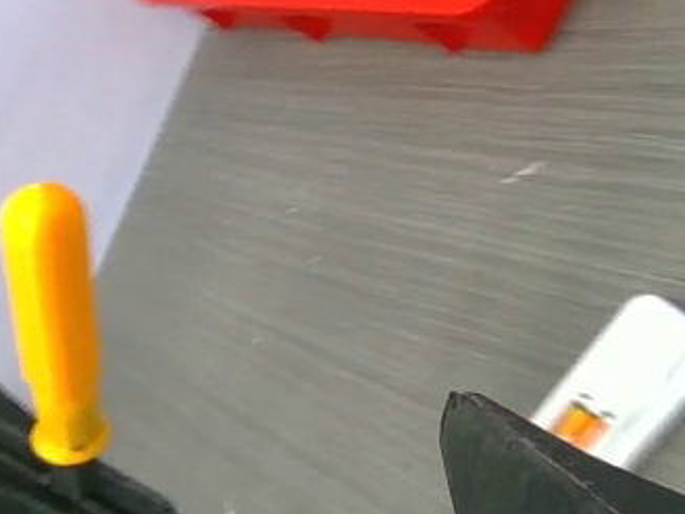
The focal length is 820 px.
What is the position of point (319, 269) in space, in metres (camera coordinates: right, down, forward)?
(-0.017, 0.009, 0.573)

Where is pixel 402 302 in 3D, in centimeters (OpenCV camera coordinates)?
(3.6, 2.9, 51.3)

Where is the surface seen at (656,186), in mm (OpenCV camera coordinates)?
(155, -35, 434)

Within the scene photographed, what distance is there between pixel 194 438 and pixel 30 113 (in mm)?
383

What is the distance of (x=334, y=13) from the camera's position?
0.541 m

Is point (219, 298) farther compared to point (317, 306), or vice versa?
point (219, 298)

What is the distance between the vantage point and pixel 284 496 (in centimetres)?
52.1

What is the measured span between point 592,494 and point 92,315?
11.3cm

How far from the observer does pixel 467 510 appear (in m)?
0.133

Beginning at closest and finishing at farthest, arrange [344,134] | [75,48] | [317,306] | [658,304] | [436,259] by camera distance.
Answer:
[658,304], [436,259], [317,306], [344,134], [75,48]

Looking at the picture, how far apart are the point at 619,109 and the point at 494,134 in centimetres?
7.5

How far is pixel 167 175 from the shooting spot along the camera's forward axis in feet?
2.468

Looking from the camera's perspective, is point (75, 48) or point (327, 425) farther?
point (75, 48)

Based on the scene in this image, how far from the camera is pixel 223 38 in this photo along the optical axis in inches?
30.25

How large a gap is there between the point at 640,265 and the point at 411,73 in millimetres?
227

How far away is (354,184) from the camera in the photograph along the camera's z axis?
22.81 inches

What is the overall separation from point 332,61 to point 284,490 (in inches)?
12.92

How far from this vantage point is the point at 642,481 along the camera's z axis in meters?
0.098

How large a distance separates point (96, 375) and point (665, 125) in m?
0.352

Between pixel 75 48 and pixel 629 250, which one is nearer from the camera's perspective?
pixel 629 250

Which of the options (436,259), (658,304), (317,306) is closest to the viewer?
(658,304)

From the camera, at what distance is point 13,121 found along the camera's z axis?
0.765 m

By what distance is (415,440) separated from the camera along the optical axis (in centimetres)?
47.1
